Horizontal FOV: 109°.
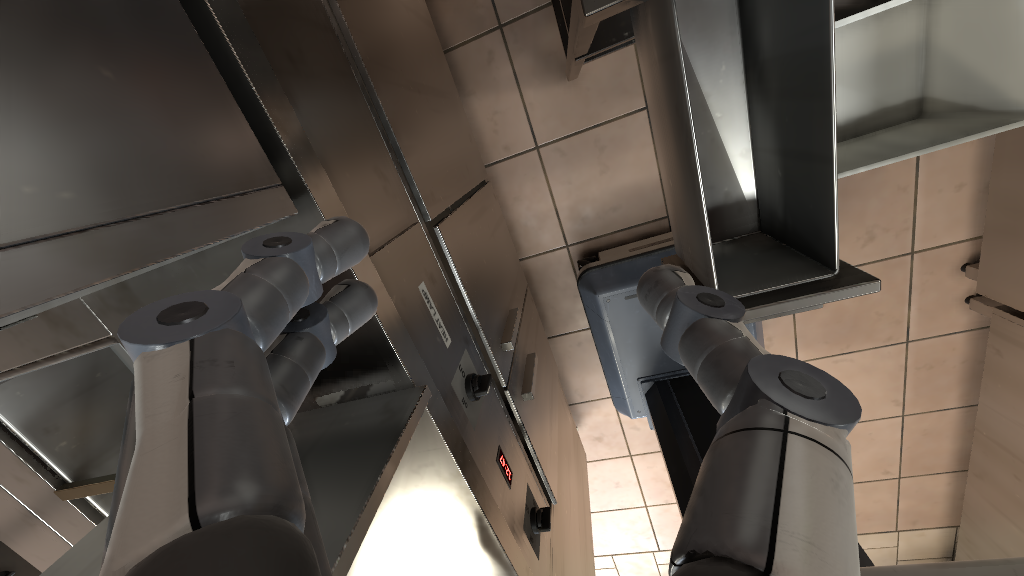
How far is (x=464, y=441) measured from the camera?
1.567ft

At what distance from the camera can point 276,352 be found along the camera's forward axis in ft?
0.31

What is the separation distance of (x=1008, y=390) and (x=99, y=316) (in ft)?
6.70

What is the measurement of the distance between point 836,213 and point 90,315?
77.7 centimetres

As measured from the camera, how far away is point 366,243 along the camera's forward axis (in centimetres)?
11.8

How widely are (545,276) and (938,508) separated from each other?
1.91m

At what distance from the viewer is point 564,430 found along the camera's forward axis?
1189mm

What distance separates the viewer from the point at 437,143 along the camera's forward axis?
0.71 meters

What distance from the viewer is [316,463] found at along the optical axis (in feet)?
1.11

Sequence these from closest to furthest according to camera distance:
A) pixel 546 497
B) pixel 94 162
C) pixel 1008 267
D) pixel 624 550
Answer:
pixel 94 162, pixel 546 497, pixel 1008 267, pixel 624 550

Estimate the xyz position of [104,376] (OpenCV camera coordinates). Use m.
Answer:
(-0.723, 0.157, 0.654)

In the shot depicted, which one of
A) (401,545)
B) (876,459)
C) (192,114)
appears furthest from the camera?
(876,459)

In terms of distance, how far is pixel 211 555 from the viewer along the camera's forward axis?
3.5 centimetres

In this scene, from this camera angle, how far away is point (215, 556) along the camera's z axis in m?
0.04

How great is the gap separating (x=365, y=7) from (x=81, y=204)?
0.55 metres

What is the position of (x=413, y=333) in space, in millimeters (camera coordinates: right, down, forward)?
(-120, 56, 450)

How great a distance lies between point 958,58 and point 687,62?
99.6 cm

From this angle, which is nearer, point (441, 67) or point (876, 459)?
point (441, 67)

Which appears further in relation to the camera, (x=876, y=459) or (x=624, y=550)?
(x=624, y=550)

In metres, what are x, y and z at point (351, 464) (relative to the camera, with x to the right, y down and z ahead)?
(-0.139, 0.153, 0.319)

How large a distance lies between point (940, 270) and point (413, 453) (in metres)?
1.63

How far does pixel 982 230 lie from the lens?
3.566 feet

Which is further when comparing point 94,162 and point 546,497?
point 546,497
